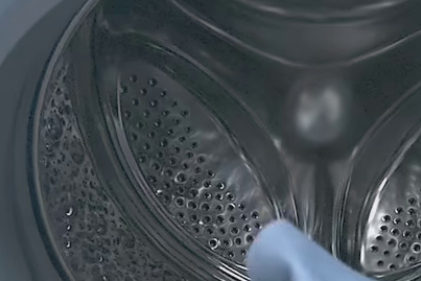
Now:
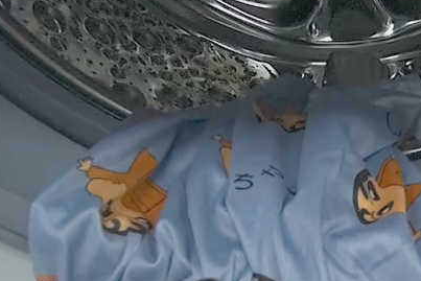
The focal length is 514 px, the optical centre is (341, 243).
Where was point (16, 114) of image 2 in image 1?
out of view
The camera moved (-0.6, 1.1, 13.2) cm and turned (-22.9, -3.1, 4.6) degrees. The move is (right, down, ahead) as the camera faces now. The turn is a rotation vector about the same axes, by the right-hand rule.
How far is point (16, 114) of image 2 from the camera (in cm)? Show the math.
In image 1: out of view, so can't triangulate
Estimated depth ≈ 19.0 cm
